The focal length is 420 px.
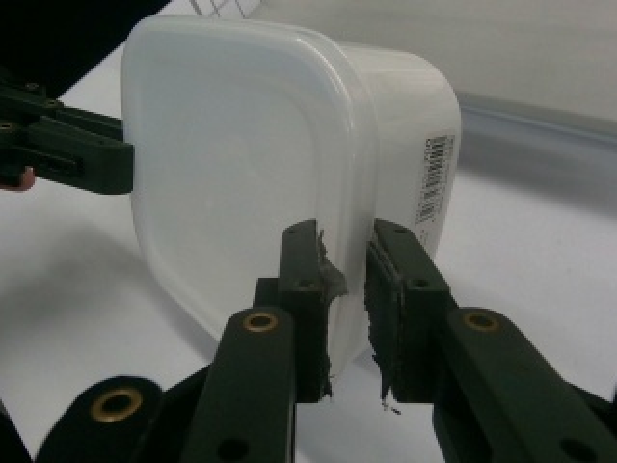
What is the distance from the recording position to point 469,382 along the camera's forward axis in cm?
6.1

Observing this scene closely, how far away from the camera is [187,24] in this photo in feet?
0.488

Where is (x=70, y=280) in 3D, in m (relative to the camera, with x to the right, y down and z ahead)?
(-0.164, 0.034, 0.286)

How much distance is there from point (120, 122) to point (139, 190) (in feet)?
0.112

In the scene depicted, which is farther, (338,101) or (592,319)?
(592,319)

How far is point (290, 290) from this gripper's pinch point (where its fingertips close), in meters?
0.038

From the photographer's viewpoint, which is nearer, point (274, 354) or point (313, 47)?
point (274, 354)

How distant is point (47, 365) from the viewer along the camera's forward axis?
25.2 cm

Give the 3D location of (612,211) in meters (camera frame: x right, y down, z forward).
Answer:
(0.142, -0.009, 0.195)

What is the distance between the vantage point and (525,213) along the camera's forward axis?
0.209 metres

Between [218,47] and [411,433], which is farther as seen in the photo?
[411,433]

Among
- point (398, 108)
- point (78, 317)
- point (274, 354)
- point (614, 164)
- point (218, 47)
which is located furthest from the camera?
point (78, 317)

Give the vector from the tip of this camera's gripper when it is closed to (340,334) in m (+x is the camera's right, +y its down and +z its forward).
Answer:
(0.000, 0.022, 0.005)

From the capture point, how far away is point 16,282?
0.993 feet

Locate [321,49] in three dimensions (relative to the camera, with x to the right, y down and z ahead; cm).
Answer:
(0.3, -4.2, 9.7)

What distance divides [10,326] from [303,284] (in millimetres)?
289

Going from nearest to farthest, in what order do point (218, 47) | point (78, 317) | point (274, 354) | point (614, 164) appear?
point (274, 354) → point (218, 47) → point (614, 164) → point (78, 317)

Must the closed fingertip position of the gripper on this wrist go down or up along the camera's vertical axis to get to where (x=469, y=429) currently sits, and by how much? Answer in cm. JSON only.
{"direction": "down", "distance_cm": 2.4}

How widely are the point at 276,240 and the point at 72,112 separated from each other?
0.124 meters

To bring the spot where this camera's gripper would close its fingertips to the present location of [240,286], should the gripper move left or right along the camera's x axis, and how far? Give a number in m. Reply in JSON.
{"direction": "left", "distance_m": 0.037}

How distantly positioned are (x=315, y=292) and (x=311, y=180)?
0.046 m

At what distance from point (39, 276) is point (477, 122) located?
0.313m

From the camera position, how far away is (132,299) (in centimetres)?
26.0

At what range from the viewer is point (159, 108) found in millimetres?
174

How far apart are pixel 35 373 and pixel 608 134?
0.346 m

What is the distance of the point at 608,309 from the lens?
0.173m

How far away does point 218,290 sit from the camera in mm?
181
